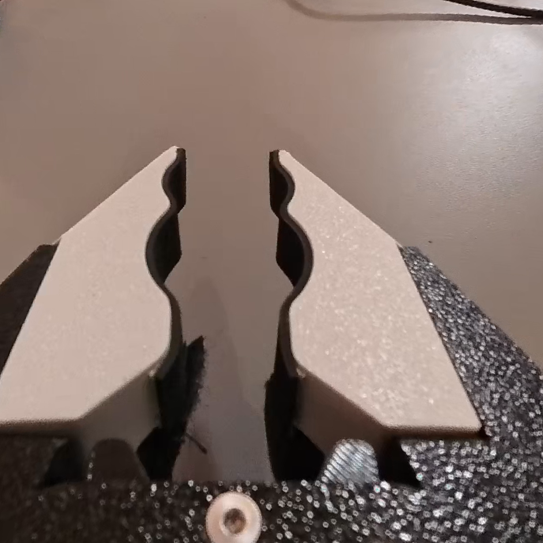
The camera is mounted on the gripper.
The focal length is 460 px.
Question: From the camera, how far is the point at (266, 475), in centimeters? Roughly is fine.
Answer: Roughly 16 centimeters.

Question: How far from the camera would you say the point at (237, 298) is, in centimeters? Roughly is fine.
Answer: It's roughly 19 centimeters from the lens.

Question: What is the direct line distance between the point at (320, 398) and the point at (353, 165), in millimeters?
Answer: ~157 millimeters

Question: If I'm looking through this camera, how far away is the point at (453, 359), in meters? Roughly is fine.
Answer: Looks like 0.08 meters.

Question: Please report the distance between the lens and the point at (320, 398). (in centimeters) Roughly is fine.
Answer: Maybe 7 centimeters.

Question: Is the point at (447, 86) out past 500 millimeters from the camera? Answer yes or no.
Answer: No

